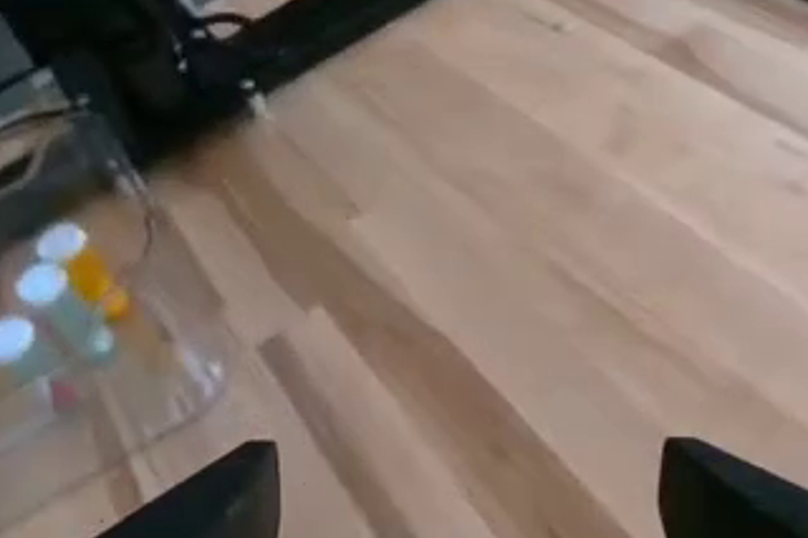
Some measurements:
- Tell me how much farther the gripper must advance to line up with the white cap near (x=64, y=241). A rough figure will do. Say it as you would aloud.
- thirty-six centimetres
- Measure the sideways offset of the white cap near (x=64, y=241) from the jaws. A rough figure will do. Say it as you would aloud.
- twenty-one centimetres left
